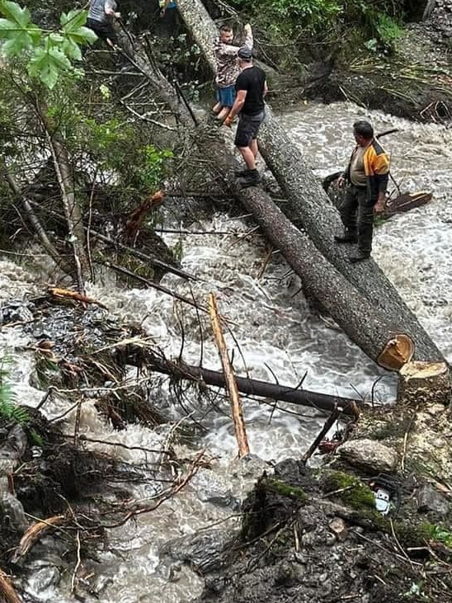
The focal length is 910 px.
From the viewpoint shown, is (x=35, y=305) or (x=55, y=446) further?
(x=35, y=305)

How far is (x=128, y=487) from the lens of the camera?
6.97m

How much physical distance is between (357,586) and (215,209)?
6.76m

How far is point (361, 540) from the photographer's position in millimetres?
5402

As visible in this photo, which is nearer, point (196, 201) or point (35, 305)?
point (35, 305)

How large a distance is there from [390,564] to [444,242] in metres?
6.44

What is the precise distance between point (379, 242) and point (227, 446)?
416 cm

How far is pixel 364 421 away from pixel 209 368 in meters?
1.64

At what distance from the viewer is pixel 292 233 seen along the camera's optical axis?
10.2 meters

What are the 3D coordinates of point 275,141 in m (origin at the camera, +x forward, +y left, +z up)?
(10.91, -0.60, 1.94)

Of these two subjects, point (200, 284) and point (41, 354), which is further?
point (200, 284)

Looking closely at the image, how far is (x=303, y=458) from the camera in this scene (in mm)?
7050

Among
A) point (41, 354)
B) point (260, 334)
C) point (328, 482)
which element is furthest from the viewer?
point (260, 334)

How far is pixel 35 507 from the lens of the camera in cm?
653

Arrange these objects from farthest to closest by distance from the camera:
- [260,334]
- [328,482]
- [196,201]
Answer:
1. [196,201]
2. [260,334]
3. [328,482]

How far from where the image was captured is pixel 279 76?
1392 centimetres

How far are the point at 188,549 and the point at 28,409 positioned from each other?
1.58m

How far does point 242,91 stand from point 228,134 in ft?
4.53

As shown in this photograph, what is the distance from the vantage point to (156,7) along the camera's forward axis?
14.7m

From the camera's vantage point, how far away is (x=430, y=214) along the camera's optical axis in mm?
11478

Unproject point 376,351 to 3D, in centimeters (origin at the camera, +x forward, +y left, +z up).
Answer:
(889, -141, -44)

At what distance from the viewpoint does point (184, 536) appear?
657cm

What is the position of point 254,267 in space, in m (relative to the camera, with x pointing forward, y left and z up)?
(10.45, -0.32, 0.40)
